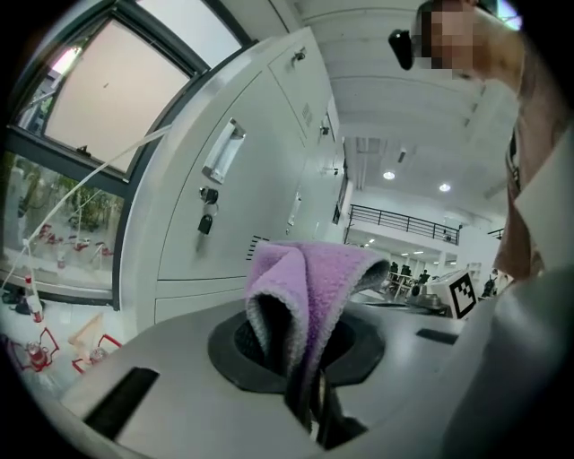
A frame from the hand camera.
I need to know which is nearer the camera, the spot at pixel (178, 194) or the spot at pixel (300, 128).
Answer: the spot at pixel (178, 194)
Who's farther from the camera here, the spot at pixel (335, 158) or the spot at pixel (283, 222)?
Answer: the spot at pixel (335, 158)
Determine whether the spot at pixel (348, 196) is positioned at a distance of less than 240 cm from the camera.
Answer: nope
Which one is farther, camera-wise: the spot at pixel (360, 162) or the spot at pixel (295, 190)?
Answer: the spot at pixel (360, 162)
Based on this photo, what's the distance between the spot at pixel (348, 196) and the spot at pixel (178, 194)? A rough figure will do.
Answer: 648 cm
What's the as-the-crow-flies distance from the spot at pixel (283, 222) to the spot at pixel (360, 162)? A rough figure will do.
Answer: 630 cm
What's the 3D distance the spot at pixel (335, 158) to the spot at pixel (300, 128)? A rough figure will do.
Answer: 48 cm
